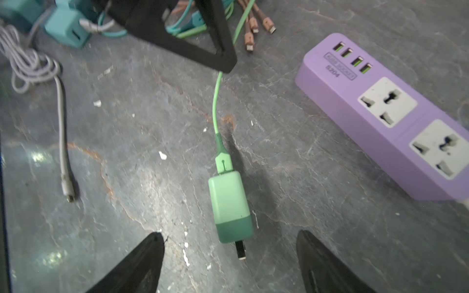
If the image were rotated 180 degrees, which side would the purple power strip be on, left or right?
(a) left
(b) right
Answer: a
If you subtract the horizontal image position of the purple power strip from that of the green plug, measured from the left edge, is the result positive?
(a) no
(b) yes
Answer: a
